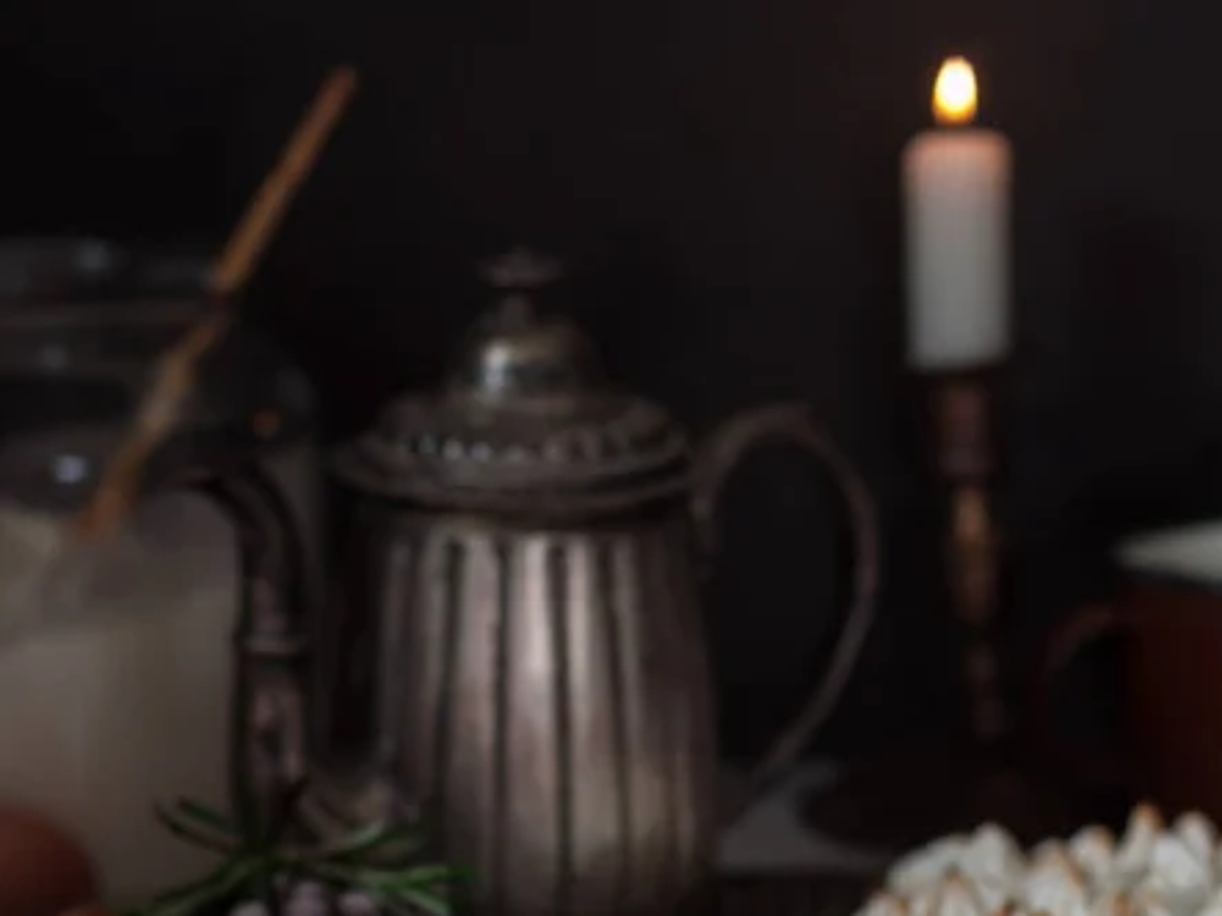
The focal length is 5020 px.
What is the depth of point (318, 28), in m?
1.534
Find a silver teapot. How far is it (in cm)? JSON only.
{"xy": [536, 652], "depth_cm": 133.2}
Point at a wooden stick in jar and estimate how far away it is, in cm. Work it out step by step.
Position in the image: (219, 313)
Edge pixels: (86, 533), (346, 70)
Size in the image = √((346 - 86)² + (533 - 70)²) = 531 px
True size ≈ 14.8 cm
Depth = focal length · true size / size in the image = 5020 · 14.8 / 531 = 139.9 cm
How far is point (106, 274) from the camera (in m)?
1.476
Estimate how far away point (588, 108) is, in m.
1.548
